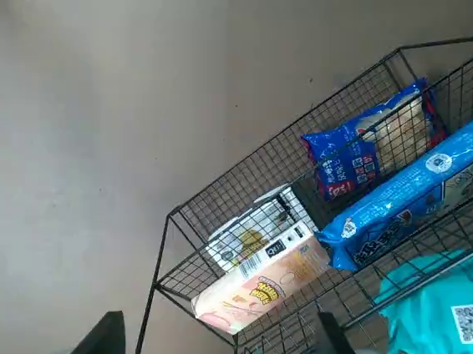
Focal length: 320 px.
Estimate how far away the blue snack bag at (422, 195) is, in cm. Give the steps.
Physical size ≈ 6.0 cm
Edges: (404, 169), (436, 216)
Apparent size = sqrt((436 - 404)^2 + (216 - 169)^2) = 57 px
Depth = focal length * physical size / apparent size = 320 * 6.0 / 57 = 33.7 cm
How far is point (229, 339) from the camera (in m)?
0.590
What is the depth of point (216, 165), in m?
0.526
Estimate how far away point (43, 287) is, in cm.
58.2
